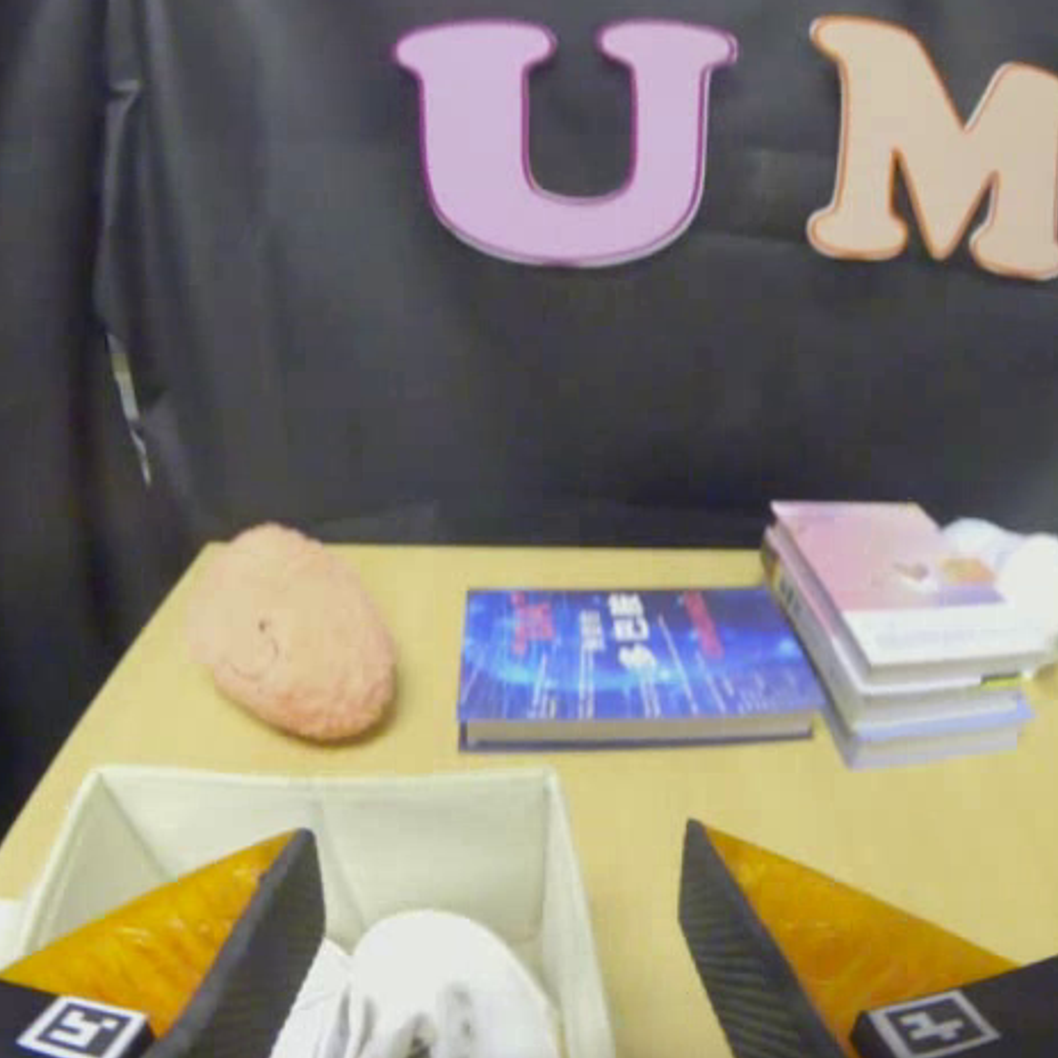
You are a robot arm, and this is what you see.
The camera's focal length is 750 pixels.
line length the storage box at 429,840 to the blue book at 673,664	28.2 centimetres
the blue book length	25.3 centimetres
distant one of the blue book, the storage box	the blue book
